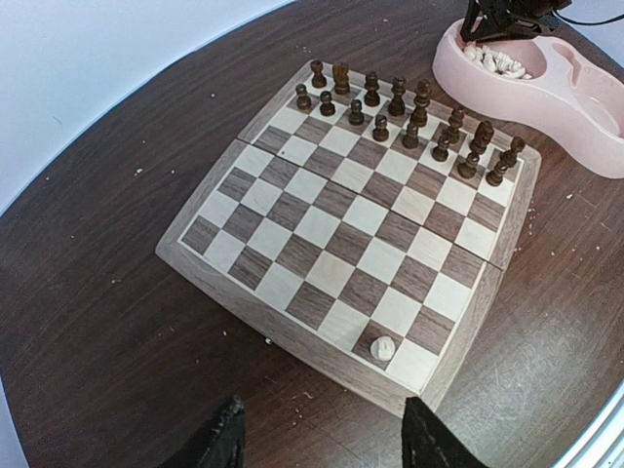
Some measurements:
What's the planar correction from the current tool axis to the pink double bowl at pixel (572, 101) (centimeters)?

27.7 cm right / 12.1 cm up

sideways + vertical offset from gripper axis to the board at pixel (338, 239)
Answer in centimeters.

1.2 cm right / 2.2 cm down

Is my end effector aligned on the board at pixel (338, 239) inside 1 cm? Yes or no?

no

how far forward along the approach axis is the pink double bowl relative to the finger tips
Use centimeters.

~24.9 cm

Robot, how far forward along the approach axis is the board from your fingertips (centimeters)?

~18.8 cm

